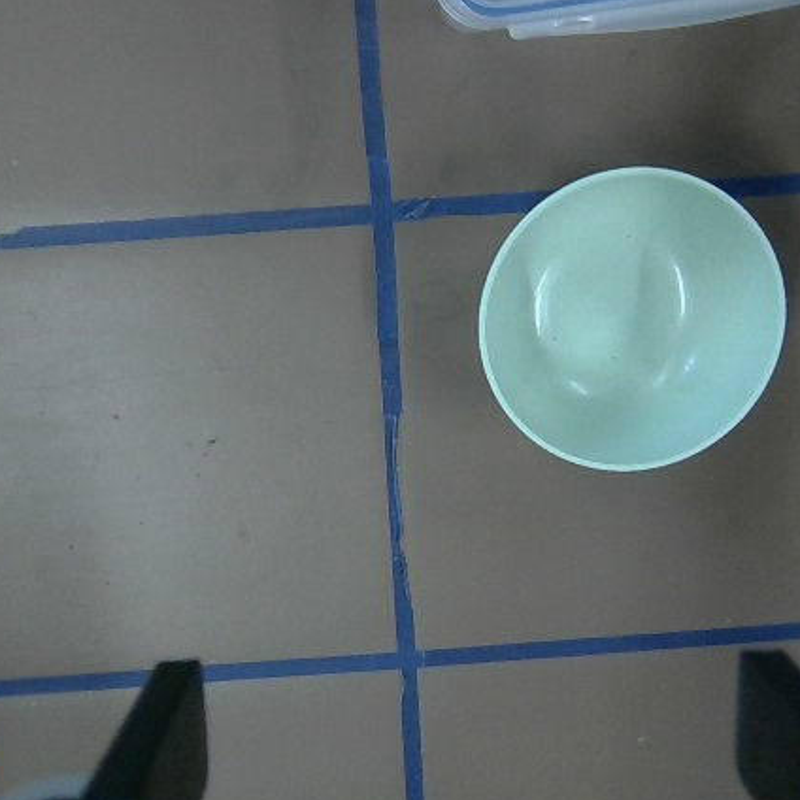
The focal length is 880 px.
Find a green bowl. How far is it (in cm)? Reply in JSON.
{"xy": [633, 302], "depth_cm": 43.9}
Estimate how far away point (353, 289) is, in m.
0.438
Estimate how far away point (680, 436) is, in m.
0.409
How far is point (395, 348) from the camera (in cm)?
44.5
